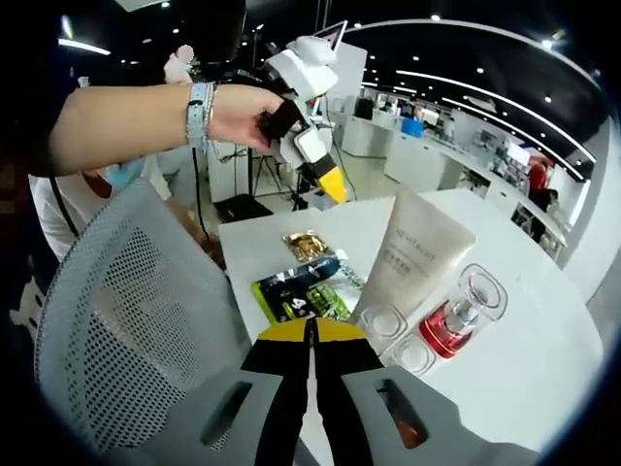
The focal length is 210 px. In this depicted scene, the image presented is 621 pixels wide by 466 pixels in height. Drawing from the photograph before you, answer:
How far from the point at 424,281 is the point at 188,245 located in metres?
0.241

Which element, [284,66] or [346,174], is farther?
[346,174]

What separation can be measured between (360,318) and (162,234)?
0.203 metres

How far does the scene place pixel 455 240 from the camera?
0.093 metres

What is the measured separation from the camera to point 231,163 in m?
1.568

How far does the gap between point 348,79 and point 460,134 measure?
309.5 cm

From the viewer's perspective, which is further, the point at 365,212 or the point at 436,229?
the point at 365,212

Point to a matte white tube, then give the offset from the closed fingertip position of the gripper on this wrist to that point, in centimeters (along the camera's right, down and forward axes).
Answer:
(414, 260), offset (5.3, -3.6, -1.0)

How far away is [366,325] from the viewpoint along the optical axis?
0.115 m

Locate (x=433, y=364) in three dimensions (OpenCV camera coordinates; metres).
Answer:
(0.077, 0.086, 0.092)

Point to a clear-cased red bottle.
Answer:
(462, 313)

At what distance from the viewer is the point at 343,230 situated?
0.396 meters

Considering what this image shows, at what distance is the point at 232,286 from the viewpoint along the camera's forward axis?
25.9cm

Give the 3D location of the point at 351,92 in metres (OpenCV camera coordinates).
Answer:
(0.817, -2.840, 3.521)

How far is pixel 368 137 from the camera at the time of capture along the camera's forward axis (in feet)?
10.979

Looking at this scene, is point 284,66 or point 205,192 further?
point 205,192

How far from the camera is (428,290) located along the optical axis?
0.364 ft

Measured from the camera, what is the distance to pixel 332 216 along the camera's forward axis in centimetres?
43.2

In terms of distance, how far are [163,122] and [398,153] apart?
3050mm
